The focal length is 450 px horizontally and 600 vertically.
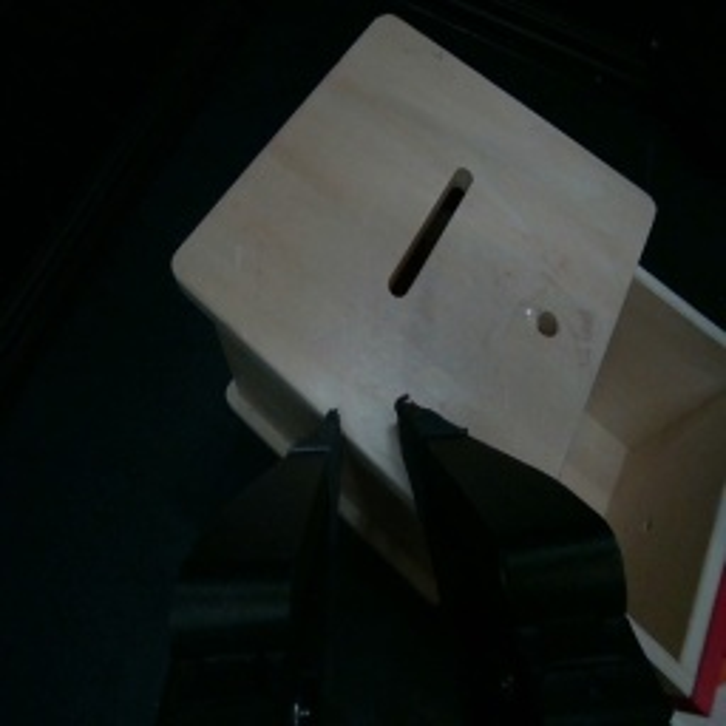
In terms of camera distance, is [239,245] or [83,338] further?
[83,338]

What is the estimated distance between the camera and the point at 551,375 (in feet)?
0.566

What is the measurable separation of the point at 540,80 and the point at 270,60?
27.3 centimetres

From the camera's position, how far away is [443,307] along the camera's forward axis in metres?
0.178

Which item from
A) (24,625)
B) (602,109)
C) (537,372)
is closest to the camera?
(537,372)

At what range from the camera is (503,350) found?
0.572ft

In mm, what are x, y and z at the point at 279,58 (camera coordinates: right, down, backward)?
(-83, -224, -428)

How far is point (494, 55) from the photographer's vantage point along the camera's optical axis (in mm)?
463

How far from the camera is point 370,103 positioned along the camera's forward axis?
20.8 centimetres

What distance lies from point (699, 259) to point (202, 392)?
433mm

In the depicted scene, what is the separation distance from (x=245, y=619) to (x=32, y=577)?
0.285m

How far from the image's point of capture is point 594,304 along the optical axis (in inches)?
7.26

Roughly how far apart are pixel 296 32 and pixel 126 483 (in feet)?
1.162

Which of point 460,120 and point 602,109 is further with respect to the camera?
point 602,109

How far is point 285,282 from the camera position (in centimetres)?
17.5

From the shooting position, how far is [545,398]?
169mm

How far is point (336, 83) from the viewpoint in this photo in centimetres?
21.0

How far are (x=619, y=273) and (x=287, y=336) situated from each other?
0.468 ft

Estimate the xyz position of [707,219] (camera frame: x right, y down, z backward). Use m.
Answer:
(0.320, -0.103, -0.410)

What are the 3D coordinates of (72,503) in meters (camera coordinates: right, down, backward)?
(-0.191, 0.067, -0.287)

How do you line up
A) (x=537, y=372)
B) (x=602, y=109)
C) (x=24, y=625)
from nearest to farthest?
(x=537, y=372)
(x=24, y=625)
(x=602, y=109)

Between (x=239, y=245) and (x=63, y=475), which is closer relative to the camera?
(x=239, y=245)

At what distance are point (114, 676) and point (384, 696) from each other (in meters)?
0.160
